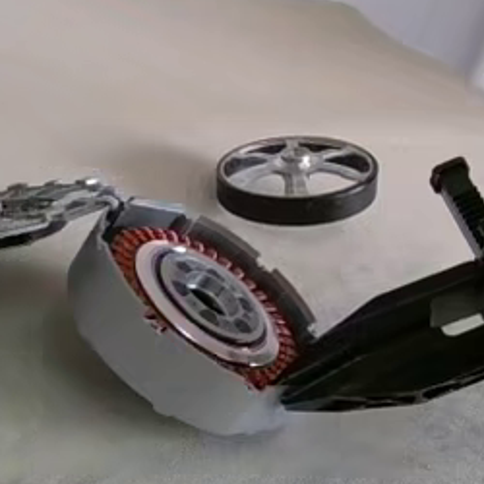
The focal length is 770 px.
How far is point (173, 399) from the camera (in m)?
0.24
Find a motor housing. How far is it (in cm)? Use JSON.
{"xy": [184, 314], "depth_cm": 25.1}
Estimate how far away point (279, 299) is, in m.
0.29
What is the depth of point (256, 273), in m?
0.29
